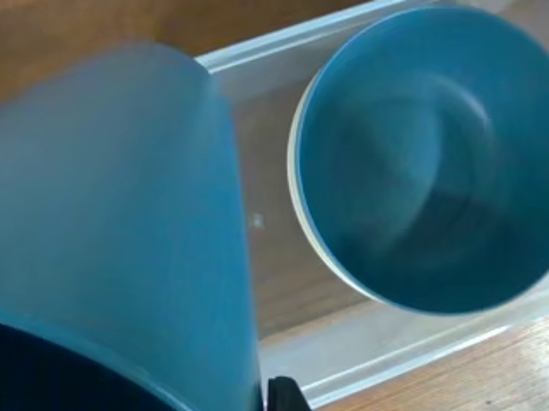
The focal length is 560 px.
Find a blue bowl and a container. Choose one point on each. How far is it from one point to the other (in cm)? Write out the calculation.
Blue bowl: pixel (441, 164), depth ≈ 37.0 cm
Container: pixel (341, 343), depth ≈ 38.7 cm
Gap across the image ≈ 13.8 cm
Depth gap = 38.7 − 37.0 = 1.7 cm
Distance = √(gap across the image² + depth gap²) = √(13.8² + 1.7²) = 13.9 cm
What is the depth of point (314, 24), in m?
0.28
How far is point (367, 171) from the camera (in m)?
0.37
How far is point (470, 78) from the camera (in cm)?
35.2
